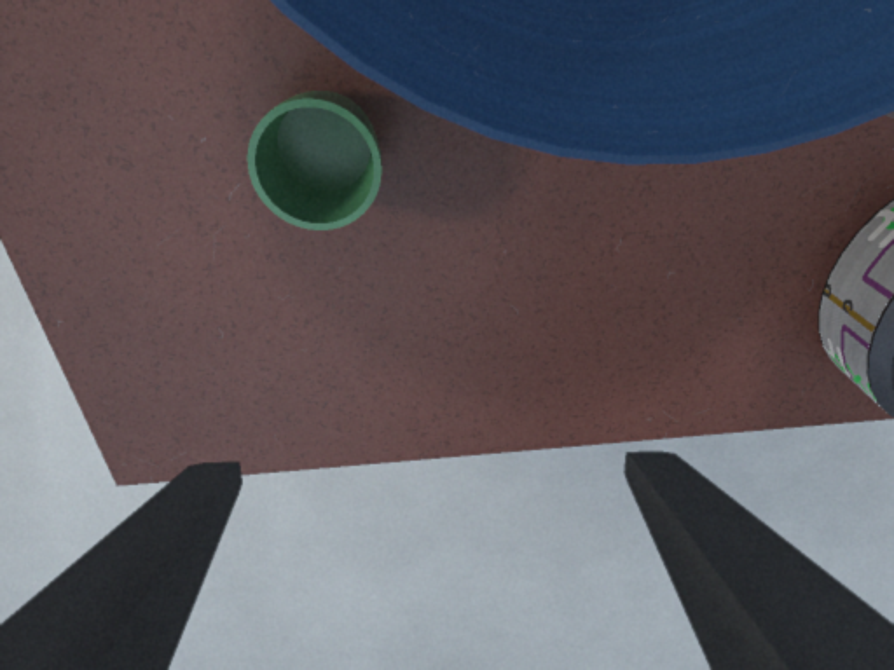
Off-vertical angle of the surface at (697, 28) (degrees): 23 degrees
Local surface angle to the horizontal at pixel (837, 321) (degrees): 90 degrees
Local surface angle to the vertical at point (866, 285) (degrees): 0 degrees
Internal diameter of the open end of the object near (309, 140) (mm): 29 millimeters
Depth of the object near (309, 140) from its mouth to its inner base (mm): 22 millimeters
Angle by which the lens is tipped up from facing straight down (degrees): 32 degrees
